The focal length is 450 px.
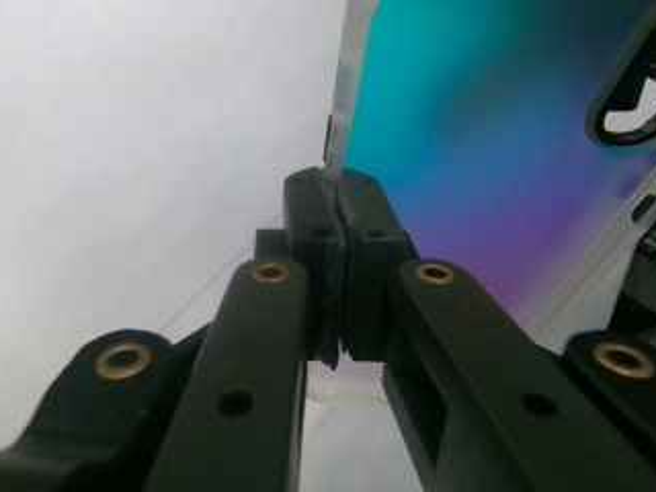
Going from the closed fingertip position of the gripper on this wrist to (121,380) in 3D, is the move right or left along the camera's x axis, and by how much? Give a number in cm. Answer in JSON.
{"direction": "left", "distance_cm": 2.5}

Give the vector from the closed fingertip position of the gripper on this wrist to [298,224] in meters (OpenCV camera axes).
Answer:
(-0.003, 0.000, -0.015)

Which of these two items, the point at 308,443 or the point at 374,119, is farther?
the point at 308,443

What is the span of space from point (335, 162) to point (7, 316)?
195mm

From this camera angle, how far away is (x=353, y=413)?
0.227 metres

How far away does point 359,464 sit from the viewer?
8.47 inches

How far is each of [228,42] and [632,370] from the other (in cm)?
35.7

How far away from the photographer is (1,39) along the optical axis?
299mm

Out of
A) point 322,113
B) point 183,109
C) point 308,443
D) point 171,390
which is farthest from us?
point 322,113

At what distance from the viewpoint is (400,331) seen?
0.080m

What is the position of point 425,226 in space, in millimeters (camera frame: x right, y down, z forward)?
(30, -6, 140)

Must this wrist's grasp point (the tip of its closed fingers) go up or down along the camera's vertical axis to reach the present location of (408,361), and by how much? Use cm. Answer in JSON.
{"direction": "down", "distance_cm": 2.5}

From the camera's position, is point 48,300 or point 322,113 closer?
point 48,300

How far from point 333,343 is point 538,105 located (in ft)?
0.252

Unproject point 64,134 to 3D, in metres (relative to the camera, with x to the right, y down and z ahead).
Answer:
(-0.168, -0.071, 0.271)

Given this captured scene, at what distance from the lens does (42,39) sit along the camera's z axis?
12.09 inches

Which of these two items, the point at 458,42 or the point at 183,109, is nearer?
the point at 458,42

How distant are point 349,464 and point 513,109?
176mm

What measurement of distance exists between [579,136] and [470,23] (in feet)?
0.153

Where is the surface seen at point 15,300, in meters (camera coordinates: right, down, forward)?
(-0.159, 0.028, 0.215)

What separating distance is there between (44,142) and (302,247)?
10.10 inches

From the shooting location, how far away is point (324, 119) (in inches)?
12.87

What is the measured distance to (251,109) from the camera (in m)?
0.316

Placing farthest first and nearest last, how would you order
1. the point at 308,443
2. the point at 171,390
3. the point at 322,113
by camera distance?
the point at 322,113 > the point at 308,443 > the point at 171,390

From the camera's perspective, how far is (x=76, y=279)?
228 millimetres

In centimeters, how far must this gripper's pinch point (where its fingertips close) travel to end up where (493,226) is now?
6.4

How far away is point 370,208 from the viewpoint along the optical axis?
0.098m
